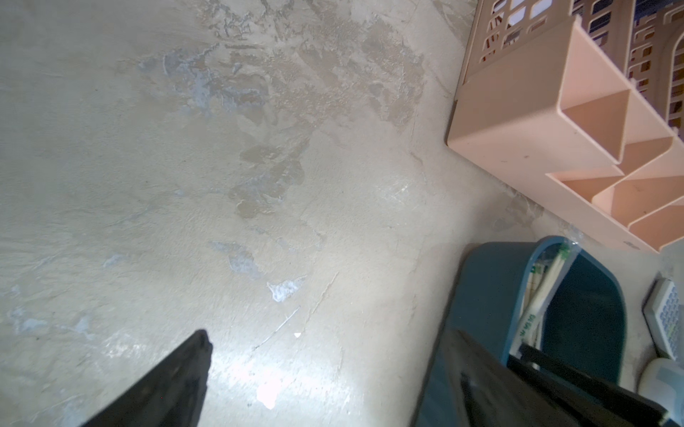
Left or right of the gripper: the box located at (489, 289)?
right
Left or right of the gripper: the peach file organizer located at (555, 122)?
right
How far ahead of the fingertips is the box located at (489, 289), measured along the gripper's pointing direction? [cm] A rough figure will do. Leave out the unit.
8
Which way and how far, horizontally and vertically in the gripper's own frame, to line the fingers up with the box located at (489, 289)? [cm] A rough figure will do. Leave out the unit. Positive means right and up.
13, -6
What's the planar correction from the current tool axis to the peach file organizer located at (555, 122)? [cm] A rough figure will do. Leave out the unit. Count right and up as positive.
15, 6
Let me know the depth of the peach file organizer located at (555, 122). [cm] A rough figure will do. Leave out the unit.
16
